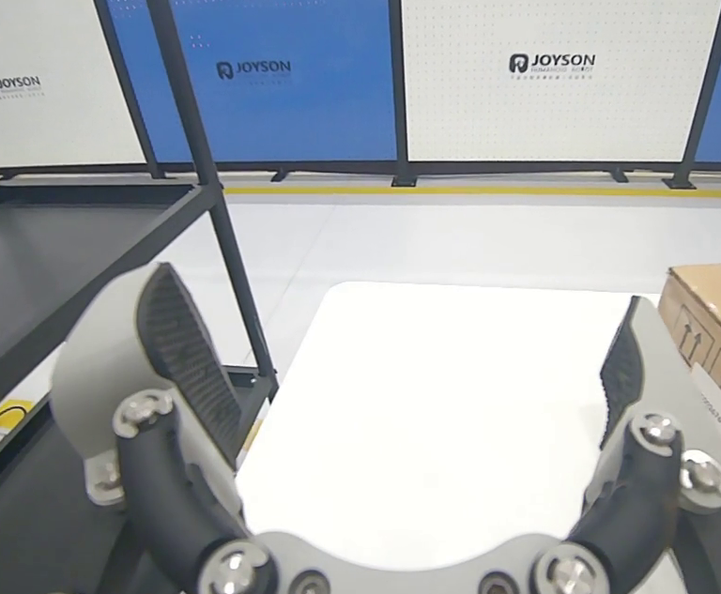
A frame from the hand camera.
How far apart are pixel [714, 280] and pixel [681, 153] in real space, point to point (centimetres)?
~255.0 centimetres.
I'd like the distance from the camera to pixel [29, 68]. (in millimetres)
~2480 millimetres.
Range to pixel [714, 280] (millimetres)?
~238 millimetres.
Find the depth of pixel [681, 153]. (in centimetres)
~216.8 centimetres.
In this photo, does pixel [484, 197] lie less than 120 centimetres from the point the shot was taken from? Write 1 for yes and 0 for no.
0
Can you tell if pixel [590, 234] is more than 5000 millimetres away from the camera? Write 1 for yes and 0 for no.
0
